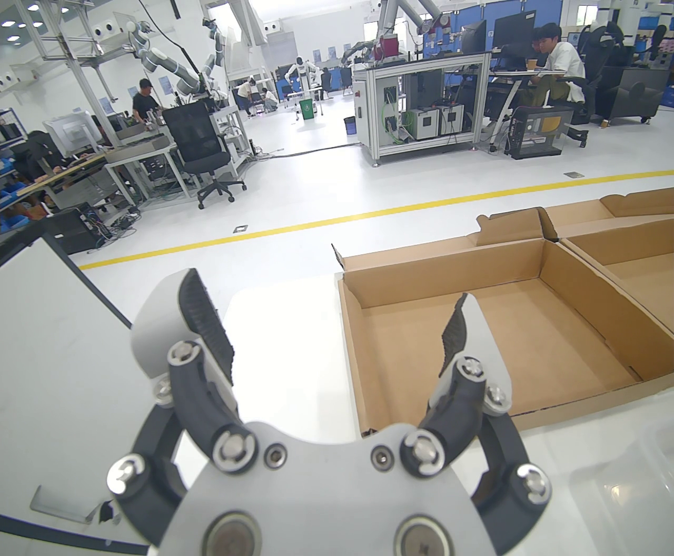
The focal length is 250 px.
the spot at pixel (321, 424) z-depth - 30 cm
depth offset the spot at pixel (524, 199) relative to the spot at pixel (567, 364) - 160 cm
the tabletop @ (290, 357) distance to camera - 37 cm
